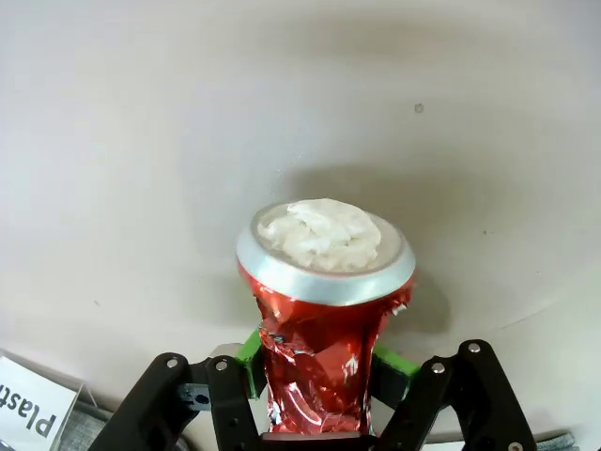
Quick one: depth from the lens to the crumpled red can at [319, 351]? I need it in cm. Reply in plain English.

The camera is separated from the crumpled red can at [319, 351] by 10 cm.

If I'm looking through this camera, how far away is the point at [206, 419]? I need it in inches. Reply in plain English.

The point at [206, 419] appears at a camera distance of 8 in.

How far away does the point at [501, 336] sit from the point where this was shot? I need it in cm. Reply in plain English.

The z-distance from the camera to the point at [501, 336] is 15 cm.

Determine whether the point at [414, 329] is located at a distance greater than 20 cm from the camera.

no

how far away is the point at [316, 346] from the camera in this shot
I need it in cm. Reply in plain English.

The point at [316, 346] lies at roughly 10 cm from the camera.

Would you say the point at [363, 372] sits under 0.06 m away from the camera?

no

